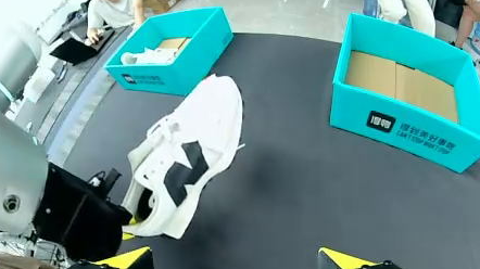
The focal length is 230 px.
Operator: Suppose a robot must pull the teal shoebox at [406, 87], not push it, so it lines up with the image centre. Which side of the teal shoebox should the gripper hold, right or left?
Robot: left
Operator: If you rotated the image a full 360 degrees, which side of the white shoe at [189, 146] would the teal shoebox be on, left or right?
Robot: right
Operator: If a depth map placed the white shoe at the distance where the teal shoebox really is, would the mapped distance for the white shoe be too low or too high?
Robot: too high
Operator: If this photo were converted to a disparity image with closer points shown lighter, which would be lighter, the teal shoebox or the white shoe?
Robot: the white shoe
